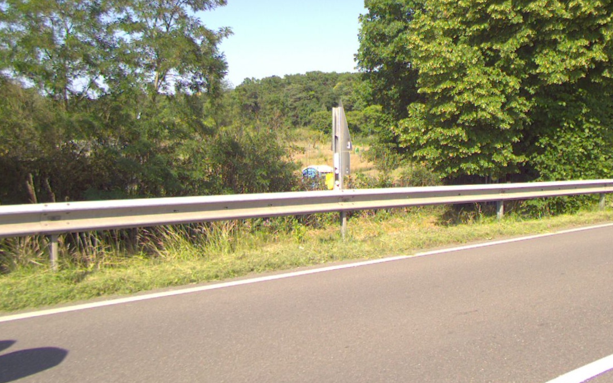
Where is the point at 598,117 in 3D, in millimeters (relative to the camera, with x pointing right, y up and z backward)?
(8876, 2171, -16581)

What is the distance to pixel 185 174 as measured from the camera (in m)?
17.8

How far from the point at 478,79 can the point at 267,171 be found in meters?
7.52

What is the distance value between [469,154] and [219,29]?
788cm

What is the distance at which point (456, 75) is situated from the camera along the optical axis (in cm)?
1490

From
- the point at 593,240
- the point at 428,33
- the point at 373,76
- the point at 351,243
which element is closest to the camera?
the point at 351,243

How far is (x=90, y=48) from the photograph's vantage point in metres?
14.8

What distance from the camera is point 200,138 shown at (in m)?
17.3

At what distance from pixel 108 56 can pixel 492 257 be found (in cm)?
1123

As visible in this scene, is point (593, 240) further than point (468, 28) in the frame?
No

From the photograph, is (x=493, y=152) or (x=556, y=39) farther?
(x=493, y=152)

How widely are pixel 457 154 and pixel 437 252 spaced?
912cm

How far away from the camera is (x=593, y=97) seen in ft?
54.0

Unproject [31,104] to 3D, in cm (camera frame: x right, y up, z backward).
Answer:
(-787, 240, -1546)

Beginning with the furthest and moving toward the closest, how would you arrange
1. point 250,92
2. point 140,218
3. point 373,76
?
point 373,76, point 250,92, point 140,218

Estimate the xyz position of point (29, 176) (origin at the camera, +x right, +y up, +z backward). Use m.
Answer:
(-7.76, 0.41, -15.27)

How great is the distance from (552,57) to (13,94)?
659 inches

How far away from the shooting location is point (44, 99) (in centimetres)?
1529

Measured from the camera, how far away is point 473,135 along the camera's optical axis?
612 inches

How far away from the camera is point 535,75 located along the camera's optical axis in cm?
1559

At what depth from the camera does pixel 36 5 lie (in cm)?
1388

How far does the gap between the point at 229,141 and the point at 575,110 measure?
412 inches

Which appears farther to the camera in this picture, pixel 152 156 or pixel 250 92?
pixel 250 92
